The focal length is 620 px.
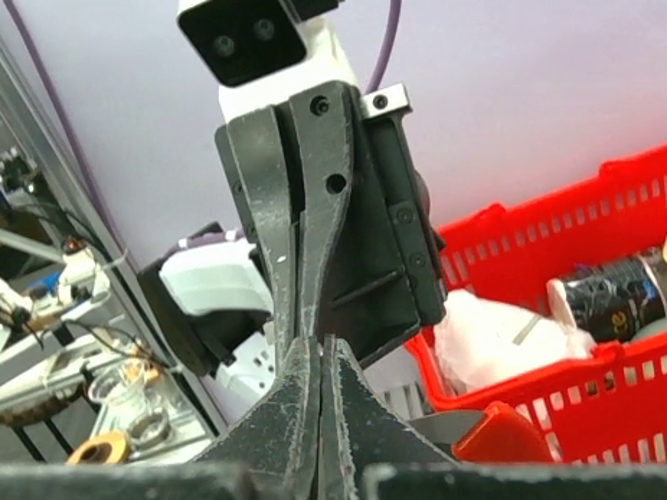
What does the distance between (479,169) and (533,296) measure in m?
0.18

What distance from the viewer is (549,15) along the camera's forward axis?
2.301 ft

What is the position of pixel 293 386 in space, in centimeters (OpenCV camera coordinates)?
(-0.7, 2.5, 11.0)

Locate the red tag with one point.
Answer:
[500,437]

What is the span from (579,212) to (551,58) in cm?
18.8

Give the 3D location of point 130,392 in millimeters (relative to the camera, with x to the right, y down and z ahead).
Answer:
(-362, 255, 1091)

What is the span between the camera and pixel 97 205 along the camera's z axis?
30.58 inches

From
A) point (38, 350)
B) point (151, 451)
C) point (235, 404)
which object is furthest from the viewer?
point (151, 451)

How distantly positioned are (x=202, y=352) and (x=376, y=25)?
393mm

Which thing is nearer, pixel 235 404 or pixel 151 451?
pixel 235 404

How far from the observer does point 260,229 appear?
0.731 ft

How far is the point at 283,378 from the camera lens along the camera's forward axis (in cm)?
11.6

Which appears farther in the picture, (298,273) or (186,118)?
(186,118)

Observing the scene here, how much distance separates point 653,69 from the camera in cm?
73.3

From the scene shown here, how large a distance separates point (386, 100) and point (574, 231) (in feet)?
1.96

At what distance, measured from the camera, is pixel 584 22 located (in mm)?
706

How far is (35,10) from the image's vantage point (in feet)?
2.24

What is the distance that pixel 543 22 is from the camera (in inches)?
27.72
